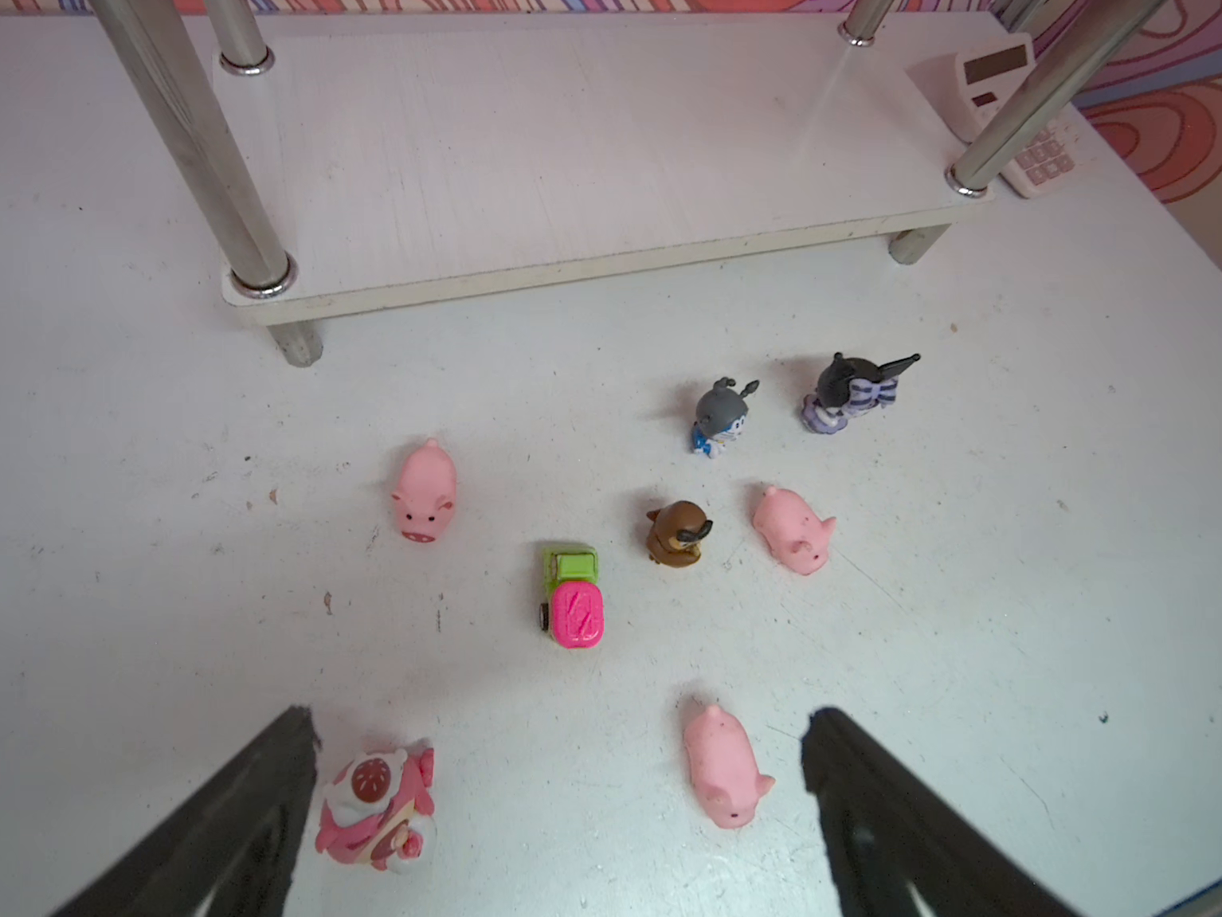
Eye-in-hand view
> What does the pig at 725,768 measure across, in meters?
0.031 m
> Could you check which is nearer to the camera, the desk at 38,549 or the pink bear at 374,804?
the pink bear
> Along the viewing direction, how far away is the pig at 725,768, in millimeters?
243 mm
